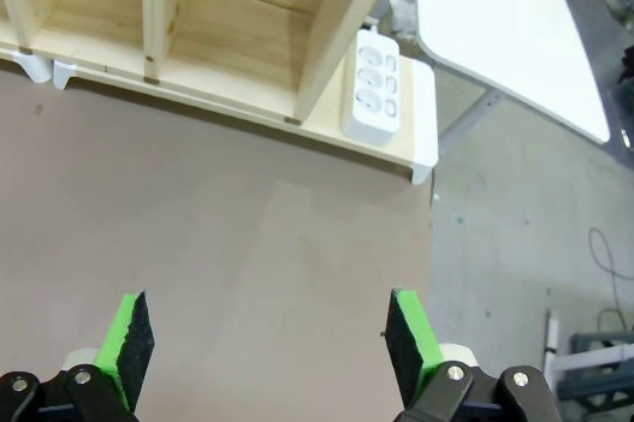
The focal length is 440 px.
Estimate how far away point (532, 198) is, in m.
1.841
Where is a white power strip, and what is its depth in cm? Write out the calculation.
Position in the image: (371, 79)
Endpoints: (343, 87), (400, 87)
Apparent size = 400 - 343 = 57 px
True size ~ 8.1 cm
Distance from the camera = focal length * true size / apparent size = 440 * 8.1 / 57 = 62.5 cm
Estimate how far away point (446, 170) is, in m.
1.787
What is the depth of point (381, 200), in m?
0.610
